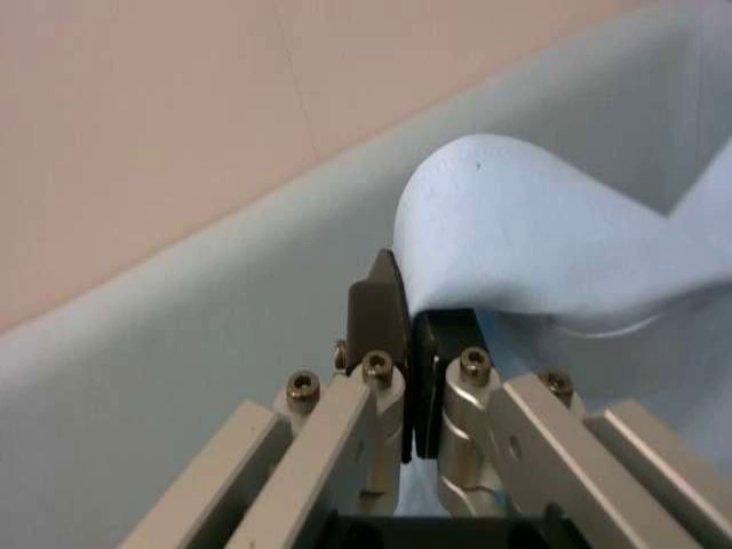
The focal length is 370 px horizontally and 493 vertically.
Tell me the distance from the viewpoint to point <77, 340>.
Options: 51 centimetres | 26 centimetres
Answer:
51 centimetres
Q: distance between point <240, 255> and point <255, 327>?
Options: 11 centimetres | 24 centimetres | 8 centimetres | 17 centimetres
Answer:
8 centimetres
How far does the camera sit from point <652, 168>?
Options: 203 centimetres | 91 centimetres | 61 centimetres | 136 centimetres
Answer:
61 centimetres
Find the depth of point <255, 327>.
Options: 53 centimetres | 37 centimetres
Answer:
53 centimetres
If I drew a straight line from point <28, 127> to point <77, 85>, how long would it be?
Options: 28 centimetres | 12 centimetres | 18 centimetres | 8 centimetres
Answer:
8 centimetres
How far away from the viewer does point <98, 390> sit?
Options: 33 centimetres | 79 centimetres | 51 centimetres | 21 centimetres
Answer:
51 centimetres
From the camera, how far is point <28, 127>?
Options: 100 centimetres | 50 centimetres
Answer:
50 centimetres
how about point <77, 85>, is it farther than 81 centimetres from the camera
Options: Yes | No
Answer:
No
